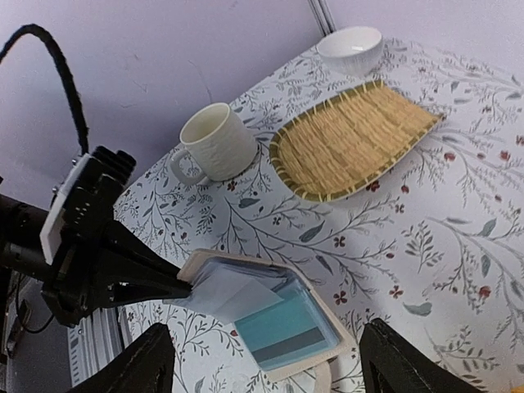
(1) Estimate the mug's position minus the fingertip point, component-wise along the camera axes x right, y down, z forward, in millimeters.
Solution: (-67, -132, 282)
